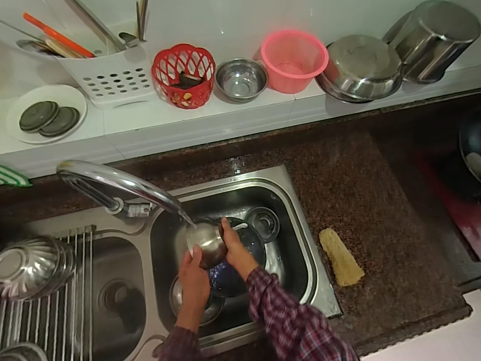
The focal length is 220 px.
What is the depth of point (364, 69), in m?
0.506
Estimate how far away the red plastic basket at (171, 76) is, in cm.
50.7
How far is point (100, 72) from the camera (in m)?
0.417
